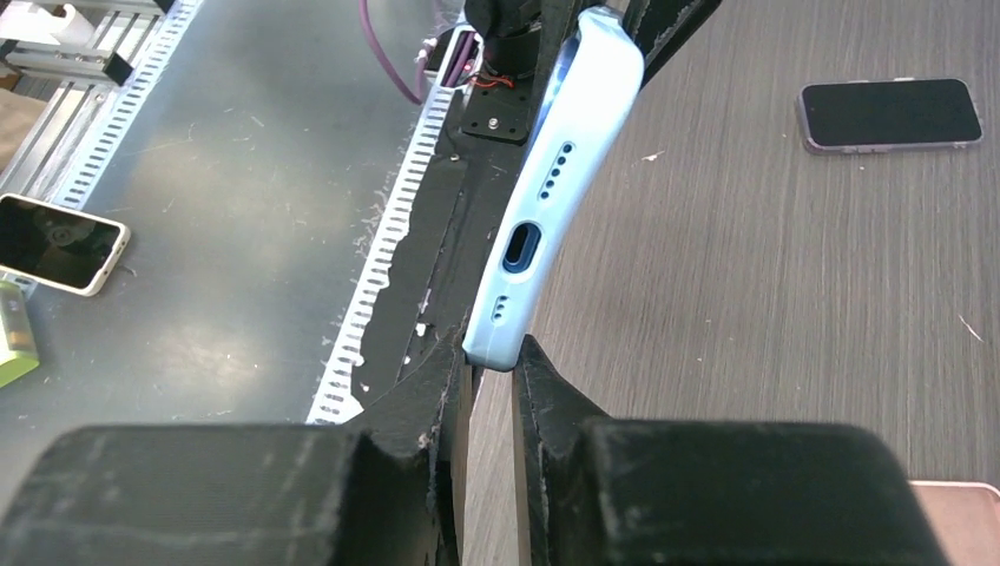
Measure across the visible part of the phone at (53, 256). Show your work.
Real span ≈ 8.2 cm
Opposite edges: (46, 284), (67, 209)
Span in the image = √((67 - 46)² + (284 - 209)²) = 78 px
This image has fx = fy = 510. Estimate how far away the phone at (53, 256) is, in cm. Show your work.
Depth = focal length × real span / span in the image = 510 × 8.2 / 78 = 53.6 cm
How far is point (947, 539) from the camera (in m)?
0.359
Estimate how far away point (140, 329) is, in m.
0.488
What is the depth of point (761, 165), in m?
0.477
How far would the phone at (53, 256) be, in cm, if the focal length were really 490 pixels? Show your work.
Depth = focal length × real span / span in the image = 490 × 8.2 / 78 = 51.5 cm
